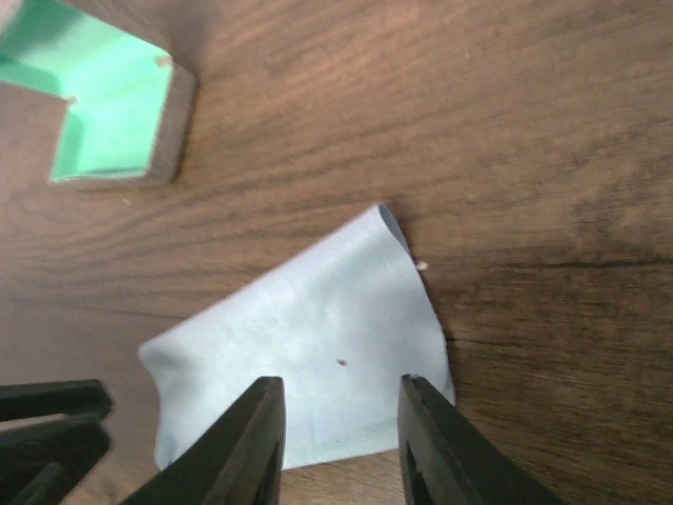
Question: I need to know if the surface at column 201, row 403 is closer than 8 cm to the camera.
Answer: No.

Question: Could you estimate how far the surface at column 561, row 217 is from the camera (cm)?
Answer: 10.2 cm from the camera.

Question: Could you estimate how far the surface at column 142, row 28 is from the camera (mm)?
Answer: It's about 200 mm away.

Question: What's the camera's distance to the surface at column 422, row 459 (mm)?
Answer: 80 mm.

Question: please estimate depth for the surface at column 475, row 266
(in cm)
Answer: 11.3 cm or so.

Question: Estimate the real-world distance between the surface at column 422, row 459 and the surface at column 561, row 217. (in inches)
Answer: Estimated: 2.6 in.

